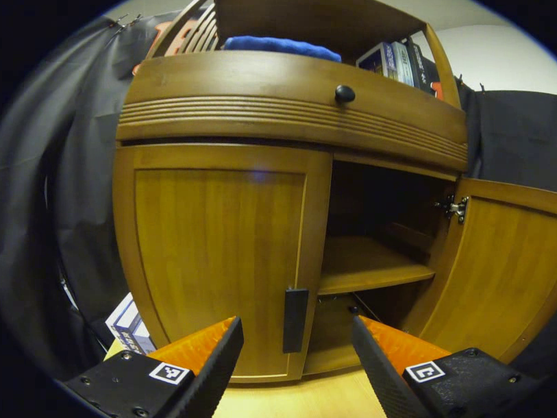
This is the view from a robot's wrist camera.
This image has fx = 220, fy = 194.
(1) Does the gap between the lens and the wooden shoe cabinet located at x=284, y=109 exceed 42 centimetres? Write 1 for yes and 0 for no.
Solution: 0
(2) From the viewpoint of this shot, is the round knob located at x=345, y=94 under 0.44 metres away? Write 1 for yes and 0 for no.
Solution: 1
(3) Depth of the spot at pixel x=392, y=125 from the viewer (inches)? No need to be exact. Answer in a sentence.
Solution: The camera sees the spot at pixel x=392, y=125 at a depth of 9 inches.
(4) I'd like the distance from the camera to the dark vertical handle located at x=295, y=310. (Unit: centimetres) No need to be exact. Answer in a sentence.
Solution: From the viewpoint of this photo, the dark vertical handle located at x=295, y=310 is 26 centimetres away.
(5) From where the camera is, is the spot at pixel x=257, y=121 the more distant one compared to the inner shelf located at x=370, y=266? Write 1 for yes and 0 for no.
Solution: 0
